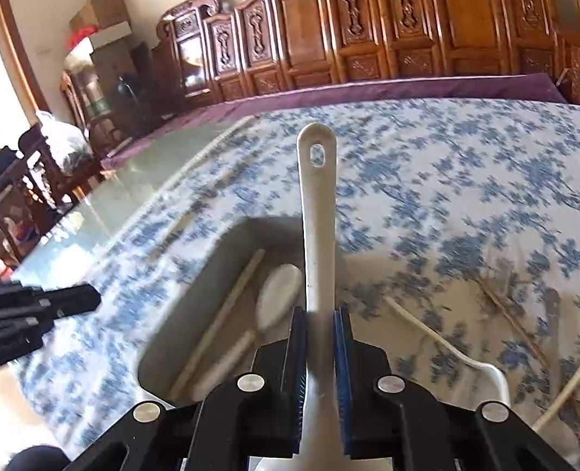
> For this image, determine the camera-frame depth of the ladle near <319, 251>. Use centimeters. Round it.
11 centimetres
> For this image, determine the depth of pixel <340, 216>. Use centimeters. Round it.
40 centimetres
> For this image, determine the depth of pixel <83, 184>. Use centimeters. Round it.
161 centimetres
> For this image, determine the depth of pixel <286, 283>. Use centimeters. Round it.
31 centimetres
